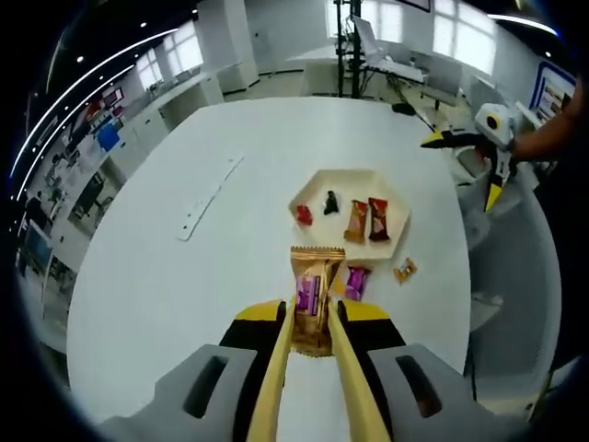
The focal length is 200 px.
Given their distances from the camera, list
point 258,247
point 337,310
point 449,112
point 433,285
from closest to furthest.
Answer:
point 337,310 < point 433,285 < point 258,247 < point 449,112

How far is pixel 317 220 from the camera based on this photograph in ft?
1.186

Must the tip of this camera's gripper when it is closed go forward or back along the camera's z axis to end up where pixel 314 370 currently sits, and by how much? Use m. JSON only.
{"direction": "forward", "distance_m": 0.093}

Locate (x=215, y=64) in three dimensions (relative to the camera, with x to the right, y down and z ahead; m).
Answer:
(-2.031, -3.333, 2.880)

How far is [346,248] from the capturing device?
0.322m

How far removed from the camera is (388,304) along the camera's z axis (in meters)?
0.264

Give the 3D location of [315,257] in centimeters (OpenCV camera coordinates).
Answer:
(0.4, 2.8, 13.5)

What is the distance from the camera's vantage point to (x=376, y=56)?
2.239 feet

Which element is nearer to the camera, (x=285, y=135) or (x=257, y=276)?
(x=257, y=276)

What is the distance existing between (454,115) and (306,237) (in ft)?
10.945

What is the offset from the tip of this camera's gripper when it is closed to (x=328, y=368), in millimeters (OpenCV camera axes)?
(30, 166, 93)

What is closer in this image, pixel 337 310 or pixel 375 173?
pixel 337 310

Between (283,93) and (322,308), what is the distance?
11.465 ft

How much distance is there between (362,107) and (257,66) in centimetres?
459.5

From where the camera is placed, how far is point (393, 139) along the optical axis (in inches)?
19.92

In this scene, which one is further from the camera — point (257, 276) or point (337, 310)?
point (257, 276)

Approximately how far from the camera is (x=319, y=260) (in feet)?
0.437

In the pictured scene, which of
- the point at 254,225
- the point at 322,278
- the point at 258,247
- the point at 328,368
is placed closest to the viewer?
the point at 322,278

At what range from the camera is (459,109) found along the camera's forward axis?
2.307m

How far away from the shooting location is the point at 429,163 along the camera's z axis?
1.430 ft

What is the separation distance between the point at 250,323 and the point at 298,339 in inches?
1.61

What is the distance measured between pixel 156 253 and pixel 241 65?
4280mm

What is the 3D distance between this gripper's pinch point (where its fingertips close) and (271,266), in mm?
209

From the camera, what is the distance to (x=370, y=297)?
0.274m

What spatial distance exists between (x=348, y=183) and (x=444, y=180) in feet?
0.860

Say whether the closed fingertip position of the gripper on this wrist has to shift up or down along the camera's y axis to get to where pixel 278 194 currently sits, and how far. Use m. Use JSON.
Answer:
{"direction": "up", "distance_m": 0.101}

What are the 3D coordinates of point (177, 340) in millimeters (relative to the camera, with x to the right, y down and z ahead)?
(-243, 225, 242)
